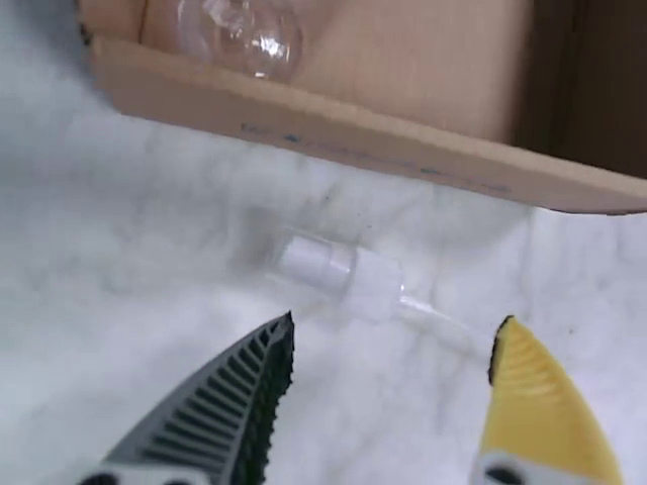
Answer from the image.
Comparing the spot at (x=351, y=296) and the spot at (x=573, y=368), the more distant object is the spot at (x=573, y=368).
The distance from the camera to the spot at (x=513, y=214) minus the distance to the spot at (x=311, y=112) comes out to 82 millimeters.
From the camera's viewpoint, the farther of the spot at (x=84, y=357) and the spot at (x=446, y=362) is the spot at (x=446, y=362).
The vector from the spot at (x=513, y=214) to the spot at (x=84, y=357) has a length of 153 millimeters.
